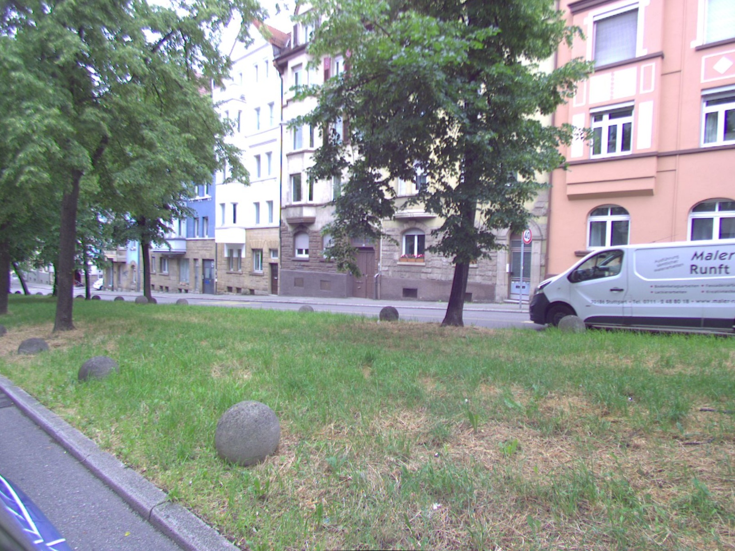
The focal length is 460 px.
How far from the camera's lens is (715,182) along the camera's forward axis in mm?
14047

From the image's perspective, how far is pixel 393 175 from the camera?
29.1 feet

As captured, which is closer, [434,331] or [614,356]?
[614,356]

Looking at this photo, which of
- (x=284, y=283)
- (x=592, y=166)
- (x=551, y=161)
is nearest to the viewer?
(x=551, y=161)

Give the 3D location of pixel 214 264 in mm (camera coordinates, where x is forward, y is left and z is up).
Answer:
(36499, 12008, 856)

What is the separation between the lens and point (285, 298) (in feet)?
97.9

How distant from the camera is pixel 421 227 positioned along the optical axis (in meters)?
22.0

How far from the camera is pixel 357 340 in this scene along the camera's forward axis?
7.79m

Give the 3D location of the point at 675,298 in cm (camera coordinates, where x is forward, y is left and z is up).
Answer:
(860, -590, -43)

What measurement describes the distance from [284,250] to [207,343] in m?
22.3

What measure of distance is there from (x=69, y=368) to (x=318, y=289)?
67.5 ft

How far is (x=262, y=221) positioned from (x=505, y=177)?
2635 centimetres

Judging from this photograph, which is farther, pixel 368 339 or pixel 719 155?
pixel 719 155

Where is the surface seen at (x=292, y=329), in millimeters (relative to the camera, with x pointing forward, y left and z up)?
(9389, 1527, -1071)

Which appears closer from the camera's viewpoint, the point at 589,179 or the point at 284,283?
the point at 589,179

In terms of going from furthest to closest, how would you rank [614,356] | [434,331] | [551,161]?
[434,331]
[551,161]
[614,356]

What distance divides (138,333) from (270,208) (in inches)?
884

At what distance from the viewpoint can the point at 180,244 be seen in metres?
39.6

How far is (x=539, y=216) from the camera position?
22.9 feet

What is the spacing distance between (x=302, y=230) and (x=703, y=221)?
20.6 meters

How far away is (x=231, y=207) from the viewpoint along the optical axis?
109 feet

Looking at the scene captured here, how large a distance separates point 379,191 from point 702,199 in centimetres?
1221

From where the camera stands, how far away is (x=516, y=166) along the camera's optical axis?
7.00 meters
